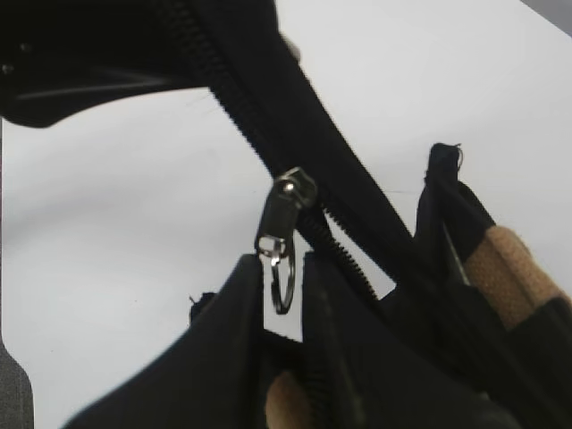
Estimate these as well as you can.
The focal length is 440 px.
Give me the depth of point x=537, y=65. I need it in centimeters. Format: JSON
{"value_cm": 38.3}
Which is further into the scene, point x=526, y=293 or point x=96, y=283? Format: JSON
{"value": "point x=96, y=283"}
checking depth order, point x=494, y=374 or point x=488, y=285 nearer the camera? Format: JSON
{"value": "point x=494, y=374"}
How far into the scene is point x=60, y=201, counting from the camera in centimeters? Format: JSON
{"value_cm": 42.1}
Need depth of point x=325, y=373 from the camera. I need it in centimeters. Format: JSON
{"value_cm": 8.2}
